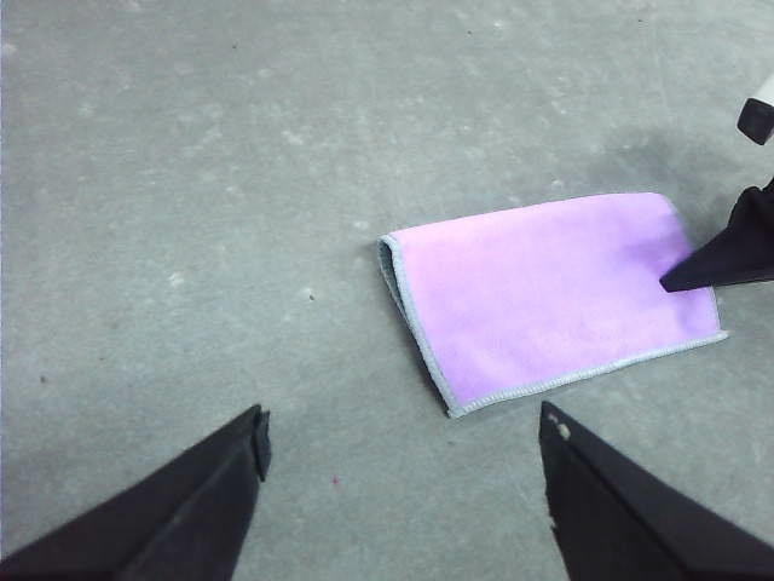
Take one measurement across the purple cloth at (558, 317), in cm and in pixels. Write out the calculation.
Actual span ≈ 13.1 cm
Opposite edges: (526, 207), (576, 379)
Span in the image = √((576 − 526)² + (379 − 207)²) = 179 px
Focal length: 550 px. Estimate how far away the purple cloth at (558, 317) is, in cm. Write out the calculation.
Depth = focal length × actual span ÷ span in the image = 550 × 13.1 ÷ 179 = 40.3 cm
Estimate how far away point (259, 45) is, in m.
0.463
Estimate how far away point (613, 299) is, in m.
0.395
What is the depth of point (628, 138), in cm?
50.7
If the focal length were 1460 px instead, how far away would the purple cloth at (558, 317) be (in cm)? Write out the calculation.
Depth = focal length × actual span ÷ span in the image = 1460 × 13.1 ÷ 179 = 106.8 cm
